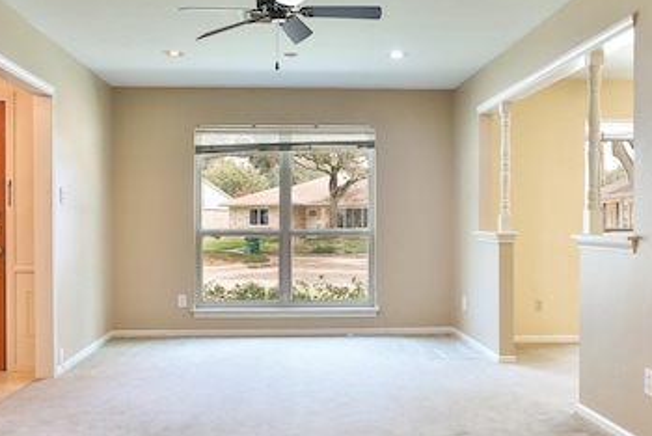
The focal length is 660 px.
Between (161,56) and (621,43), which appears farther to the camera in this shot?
(161,56)

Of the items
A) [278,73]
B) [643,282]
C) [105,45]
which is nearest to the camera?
[643,282]

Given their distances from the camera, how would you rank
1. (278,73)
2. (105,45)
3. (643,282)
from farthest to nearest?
1. (278,73)
2. (105,45)
3. (643,282)

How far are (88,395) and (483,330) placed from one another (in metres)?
3.32

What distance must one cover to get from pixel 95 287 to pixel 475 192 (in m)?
3.54

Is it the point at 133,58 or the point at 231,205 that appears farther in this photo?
the point at 231,205

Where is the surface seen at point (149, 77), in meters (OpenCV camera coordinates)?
(-1.63, -1.30, 6.16)

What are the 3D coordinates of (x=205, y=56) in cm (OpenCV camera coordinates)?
(-97, -129, 536)

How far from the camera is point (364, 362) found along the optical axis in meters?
5.32

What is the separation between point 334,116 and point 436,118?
104 cm

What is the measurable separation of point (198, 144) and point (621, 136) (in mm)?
4108

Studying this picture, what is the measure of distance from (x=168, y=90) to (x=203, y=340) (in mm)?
2502

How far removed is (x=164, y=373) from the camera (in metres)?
4.94

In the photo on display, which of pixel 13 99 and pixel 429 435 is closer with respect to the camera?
pixel 429 435

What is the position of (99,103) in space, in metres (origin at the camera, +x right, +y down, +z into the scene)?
(-2.11, -1.06, 6.18)

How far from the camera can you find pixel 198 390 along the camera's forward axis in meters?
4.41

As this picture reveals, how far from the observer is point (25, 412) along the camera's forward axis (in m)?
3.89

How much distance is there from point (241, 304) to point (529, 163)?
3.18 m

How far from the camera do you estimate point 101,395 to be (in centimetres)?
428

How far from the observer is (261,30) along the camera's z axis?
4.56 meters

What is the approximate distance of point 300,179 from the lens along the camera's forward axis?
6.86 m

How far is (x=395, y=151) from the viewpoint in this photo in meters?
6.75

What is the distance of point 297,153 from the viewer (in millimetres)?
6818
